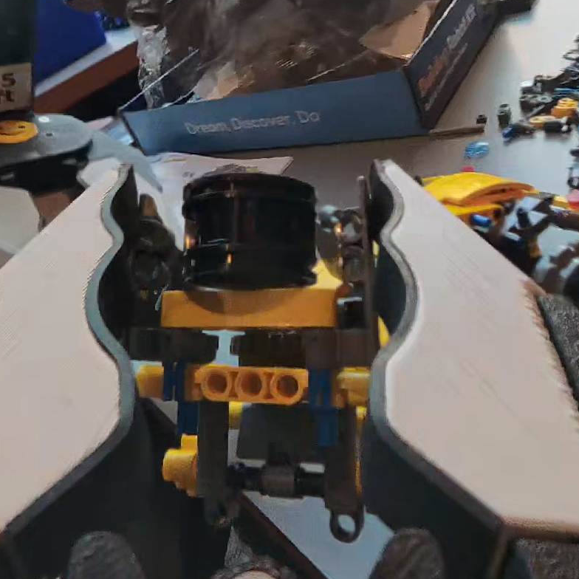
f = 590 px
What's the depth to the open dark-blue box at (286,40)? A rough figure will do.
0.52m.
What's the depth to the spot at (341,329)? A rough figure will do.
0.12m.
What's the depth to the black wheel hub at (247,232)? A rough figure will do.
0.12m.
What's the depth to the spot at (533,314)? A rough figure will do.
0.09m.
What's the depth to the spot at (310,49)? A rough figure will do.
0.49m.
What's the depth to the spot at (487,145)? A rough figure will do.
0.40m.
